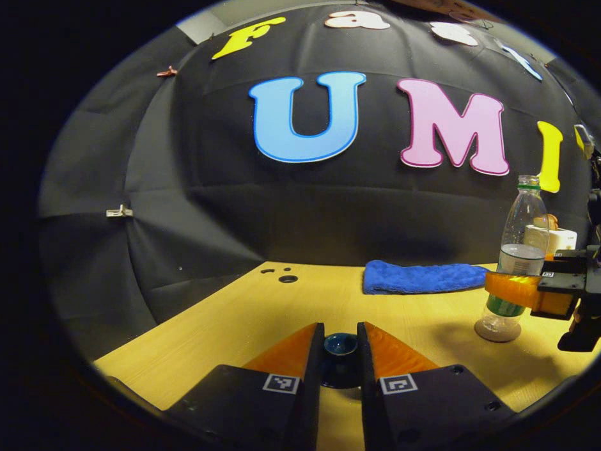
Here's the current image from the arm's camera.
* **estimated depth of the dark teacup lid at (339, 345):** 11.3 centimetres
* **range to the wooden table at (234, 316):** 34.8 centimetres
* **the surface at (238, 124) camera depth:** 51.1 centimetres
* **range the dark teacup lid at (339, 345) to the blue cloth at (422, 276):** 42.7 centimetres
